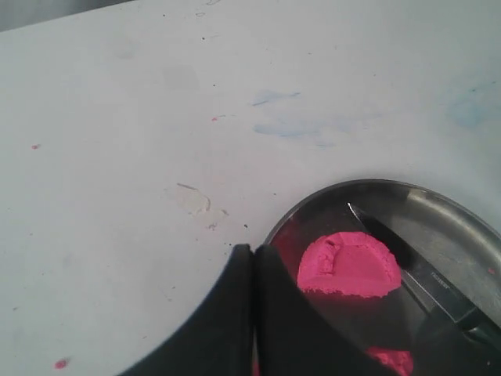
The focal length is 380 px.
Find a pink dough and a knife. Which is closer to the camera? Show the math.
Pink dough: pixel (343, 262), depth ~ 27.4 cm
Knife: pixel (473, 323), depth ~ 30.6 cm
Compare the depths: 27.4 < 30.6
Closer: pink dough
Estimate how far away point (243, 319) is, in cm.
7.7
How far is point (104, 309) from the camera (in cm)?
25.4
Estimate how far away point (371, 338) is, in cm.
28.2
